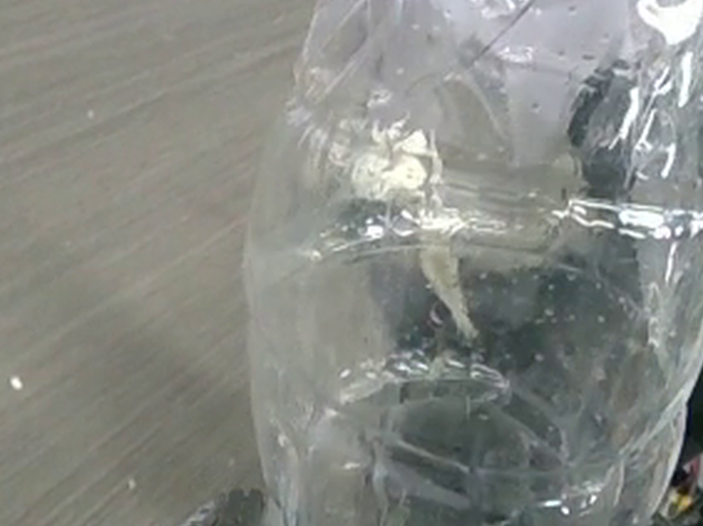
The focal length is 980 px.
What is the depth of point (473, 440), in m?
0.12
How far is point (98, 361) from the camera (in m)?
0.43
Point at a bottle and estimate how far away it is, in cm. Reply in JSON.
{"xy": [485, 249], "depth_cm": 11.3}
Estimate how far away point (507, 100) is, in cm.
11.1
